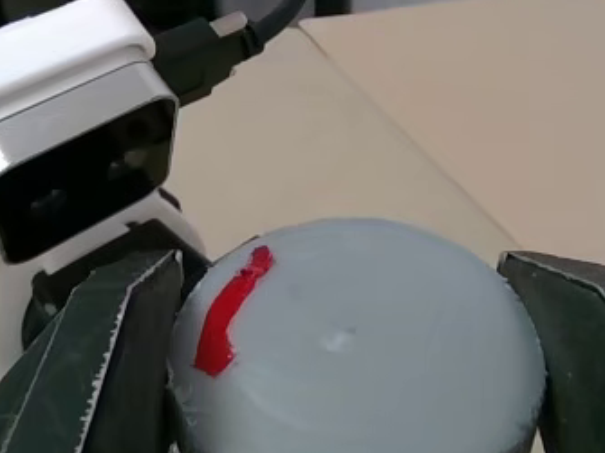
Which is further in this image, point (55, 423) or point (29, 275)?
point (29, 275)

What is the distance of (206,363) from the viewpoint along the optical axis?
8.8cm

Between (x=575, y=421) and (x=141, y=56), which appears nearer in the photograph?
(x=575, y=421)

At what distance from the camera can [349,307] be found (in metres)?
0.091

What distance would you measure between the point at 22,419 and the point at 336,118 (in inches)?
20.42

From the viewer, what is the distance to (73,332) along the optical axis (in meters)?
0.071

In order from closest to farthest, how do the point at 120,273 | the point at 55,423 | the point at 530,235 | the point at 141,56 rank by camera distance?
the point at 55,423
the point at 120,273
the point at 141,56
the point at 530,235

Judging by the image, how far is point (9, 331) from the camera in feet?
0.576

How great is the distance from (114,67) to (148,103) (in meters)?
0.011

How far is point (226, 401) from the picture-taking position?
8.3cm

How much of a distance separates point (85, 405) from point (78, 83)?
0.292 feet

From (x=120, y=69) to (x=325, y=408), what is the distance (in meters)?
0.088

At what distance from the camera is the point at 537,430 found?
0.085m

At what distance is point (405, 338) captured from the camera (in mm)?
88

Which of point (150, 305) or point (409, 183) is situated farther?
point (409, 183)

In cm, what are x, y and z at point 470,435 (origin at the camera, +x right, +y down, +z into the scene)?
(1.9, 2.3, 8.0)

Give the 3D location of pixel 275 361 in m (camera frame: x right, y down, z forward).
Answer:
(-0.003, 0.016, 0.085)

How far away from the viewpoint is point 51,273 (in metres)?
0.163

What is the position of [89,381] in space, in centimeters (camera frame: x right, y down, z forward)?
(-1.9, 1.4, 6.5)

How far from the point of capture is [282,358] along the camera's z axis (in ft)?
0.282

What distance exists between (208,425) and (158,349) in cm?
1.1

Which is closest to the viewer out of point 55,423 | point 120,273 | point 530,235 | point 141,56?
point 55,423
